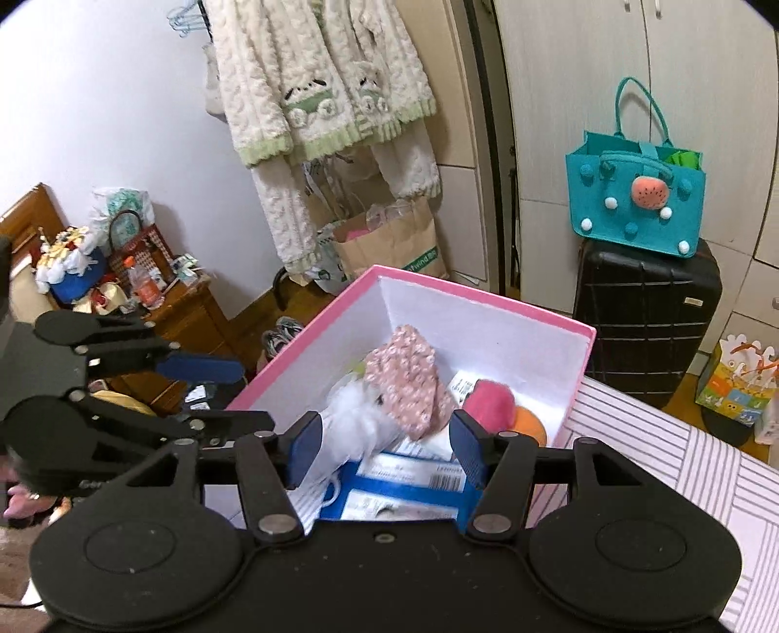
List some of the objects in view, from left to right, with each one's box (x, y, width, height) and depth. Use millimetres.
white plastic bag: [90, 187, 65, 61], 828 mm
wooden nightstand: [109, 277, 147, 137], 951 mm
white fluffy jacket: [205, 0, 235, 272], 636 mm
white pink-edged box: [229, 266, 366, 177], 264 mm
white plastic bag: [300, 374, 102, 114], 270 mm
white plastic bag: [306, 220, 44, 76], 1236 mm
blue package: [319, 452, 163, 78], 268 mm
brown paper bag: [334, 197, 114, 82], 1055 mm
pink floral cloth: [365, 325, 91, 115], 266 mm
pink ball: [463, 380, 52, 54], 247 mm
orange ball: [512, 407, 35, 40], 262 mm
teal felt bag: [566, 77, 139, 180], 491 mm
black suitcase: [574, 240, 148, 168], 629 mm

